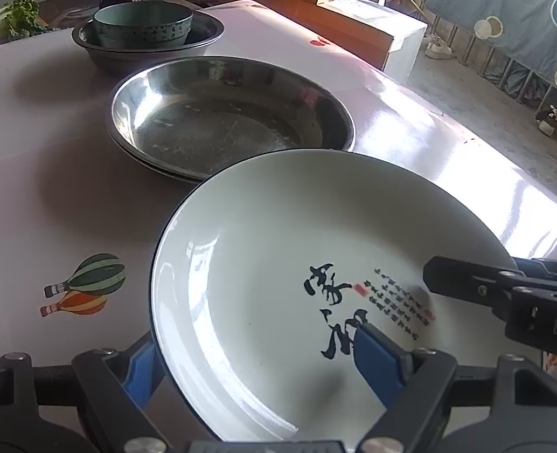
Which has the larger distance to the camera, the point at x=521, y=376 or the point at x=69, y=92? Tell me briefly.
The point at x=69, y=92, by depth.

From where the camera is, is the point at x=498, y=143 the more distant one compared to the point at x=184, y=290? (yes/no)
Yes

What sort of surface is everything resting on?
A shiny, light pinkish tabletop

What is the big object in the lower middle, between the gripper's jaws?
A white basin with dark rim

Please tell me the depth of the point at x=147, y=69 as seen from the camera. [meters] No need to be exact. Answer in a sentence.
It's 0.33 m away.

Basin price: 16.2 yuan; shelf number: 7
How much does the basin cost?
The basin costs 16.2 yuan.

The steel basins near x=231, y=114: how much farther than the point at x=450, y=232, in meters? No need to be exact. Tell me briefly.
About 0.15 m further away.

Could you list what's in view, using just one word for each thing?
Basins, bowl, table, box, floor, gripper

